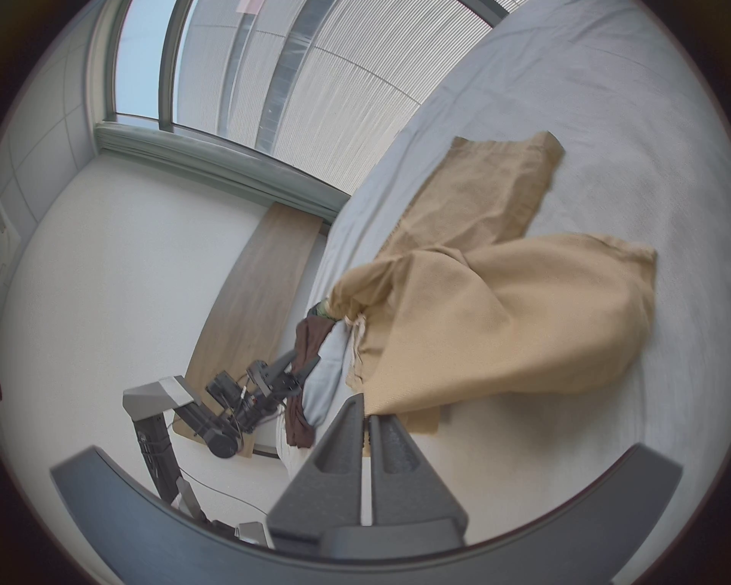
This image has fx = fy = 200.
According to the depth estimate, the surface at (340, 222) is 1155 mm from the camera.
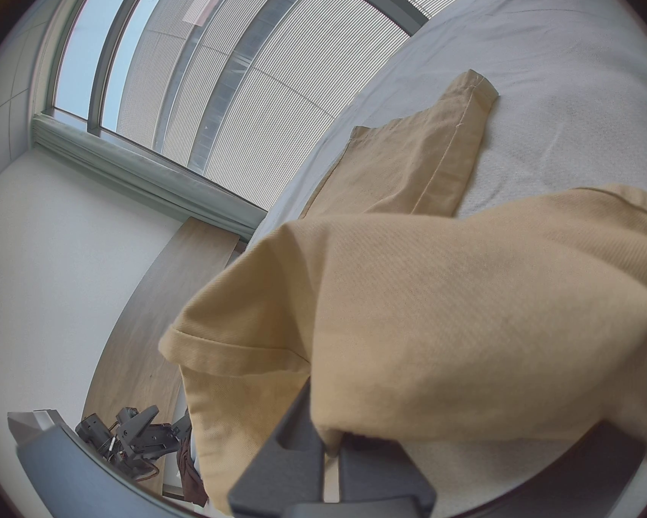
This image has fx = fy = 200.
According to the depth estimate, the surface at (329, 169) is 309 mm from the camera.
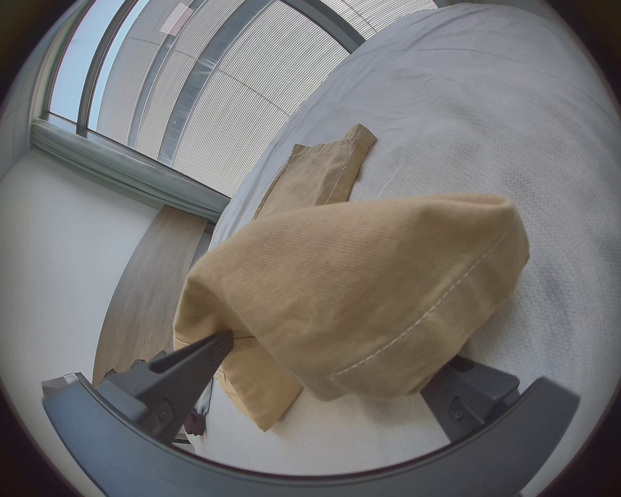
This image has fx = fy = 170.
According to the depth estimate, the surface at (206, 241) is 1208 mm from the camera.
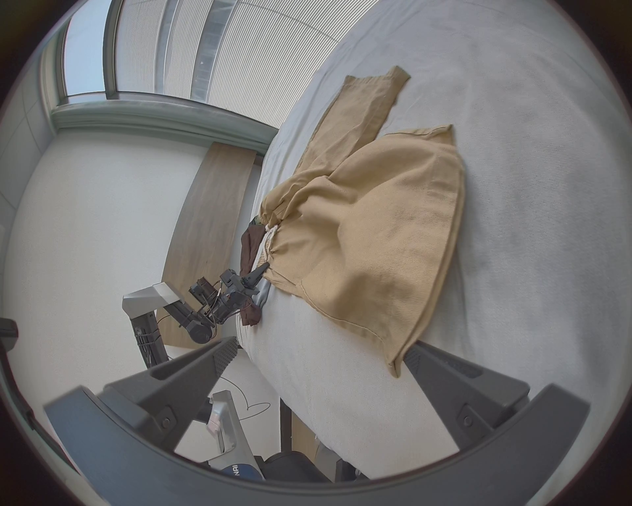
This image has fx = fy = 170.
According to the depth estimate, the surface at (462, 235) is 107 mm from the camera.
